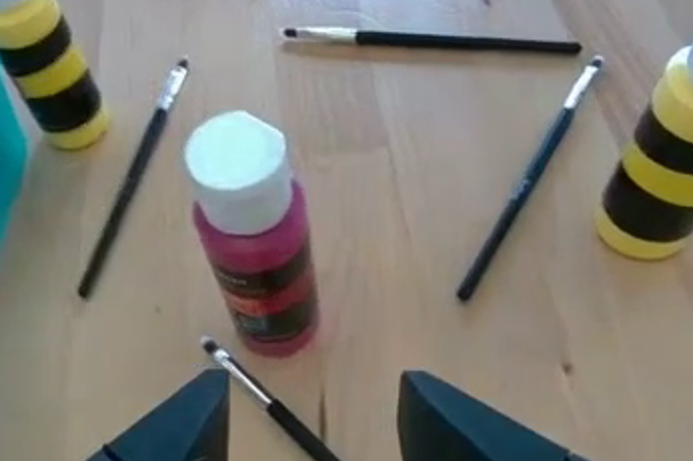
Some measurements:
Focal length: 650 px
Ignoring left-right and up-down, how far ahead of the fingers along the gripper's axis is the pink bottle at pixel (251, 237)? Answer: 7.9 cm
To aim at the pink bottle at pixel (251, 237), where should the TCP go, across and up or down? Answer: 1.1 cm left; 0.6 cm up
